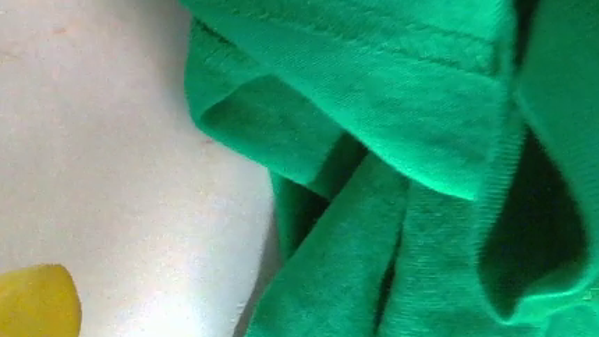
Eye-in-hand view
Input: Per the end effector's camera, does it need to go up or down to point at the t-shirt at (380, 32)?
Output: up
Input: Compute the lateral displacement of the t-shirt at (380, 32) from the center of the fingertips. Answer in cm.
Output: 0.6 right
